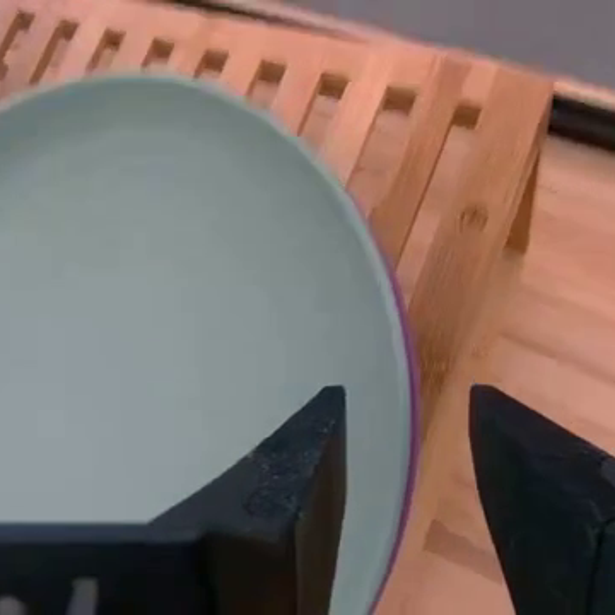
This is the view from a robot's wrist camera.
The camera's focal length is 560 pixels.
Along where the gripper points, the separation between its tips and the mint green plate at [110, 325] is 2.7 inches.
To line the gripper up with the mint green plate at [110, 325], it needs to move 3.6 inches to the left.
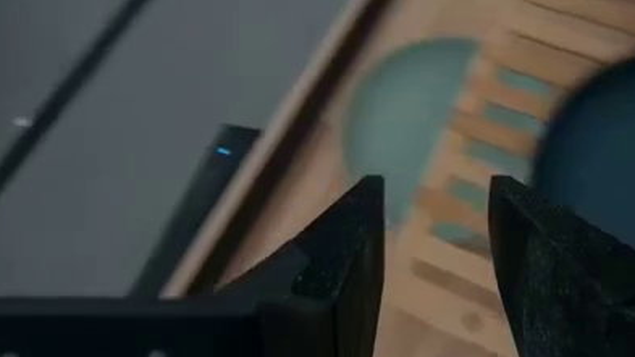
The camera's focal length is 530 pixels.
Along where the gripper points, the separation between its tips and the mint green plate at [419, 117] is 14.6 inches.
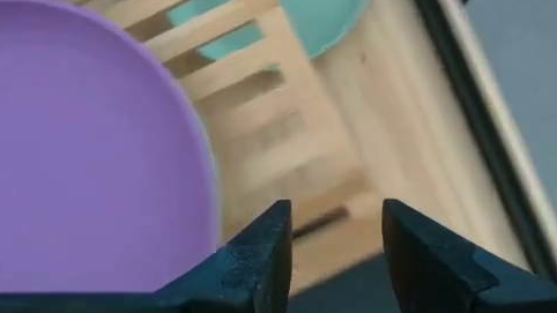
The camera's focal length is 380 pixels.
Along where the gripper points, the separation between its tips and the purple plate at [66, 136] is 3.1 inches.
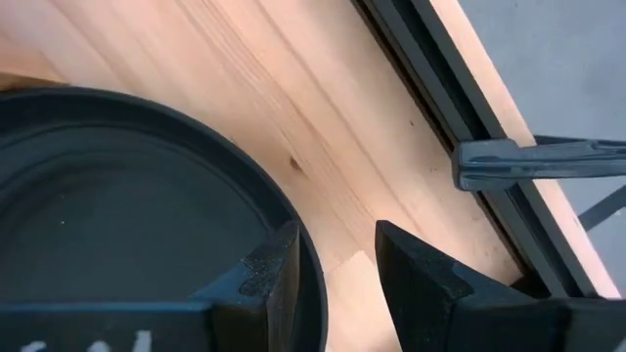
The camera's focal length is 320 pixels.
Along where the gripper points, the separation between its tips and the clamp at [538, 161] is 1.1 inches.
